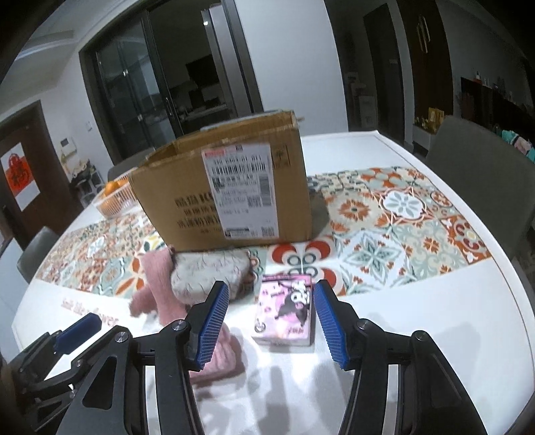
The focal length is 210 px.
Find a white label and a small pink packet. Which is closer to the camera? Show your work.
White label: at (240, 172), depth: about 21.4 cm
Small pink packet: at (285, 298), depth: about 18.6 cm
Compare the depths: 18.6 < 21.4
Closer: small pink packet
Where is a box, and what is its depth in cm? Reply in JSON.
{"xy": [253, 197], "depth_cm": 23.3}
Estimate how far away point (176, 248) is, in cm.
30.5
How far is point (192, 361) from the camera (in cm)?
6.3
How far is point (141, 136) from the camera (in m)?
1.510
